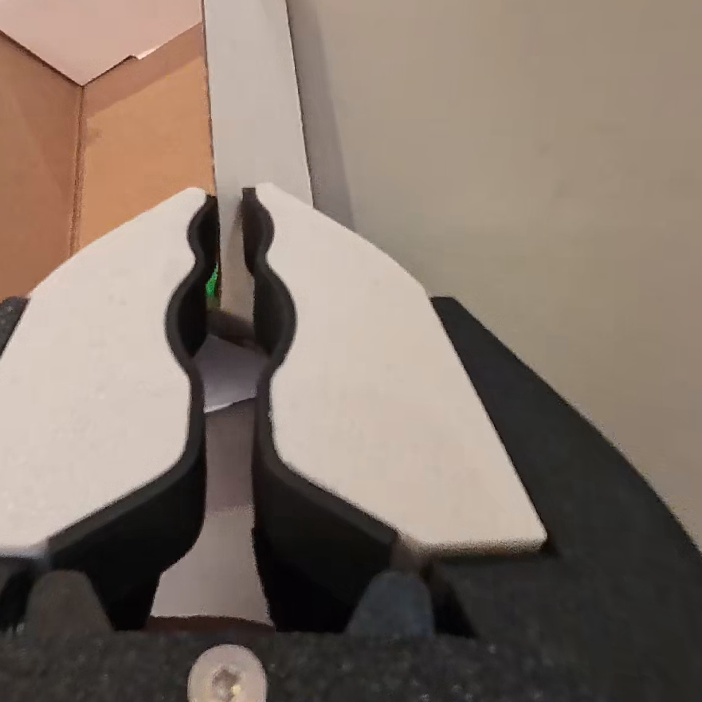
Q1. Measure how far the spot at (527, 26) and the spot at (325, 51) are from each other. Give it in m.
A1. 0.06

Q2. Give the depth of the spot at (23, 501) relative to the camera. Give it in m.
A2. 0.07

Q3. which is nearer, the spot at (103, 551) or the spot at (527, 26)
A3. spot at (103, 551)

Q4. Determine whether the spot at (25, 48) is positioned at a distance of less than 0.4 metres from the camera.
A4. yes

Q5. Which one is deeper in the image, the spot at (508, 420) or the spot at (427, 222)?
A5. spot at (427, 222)

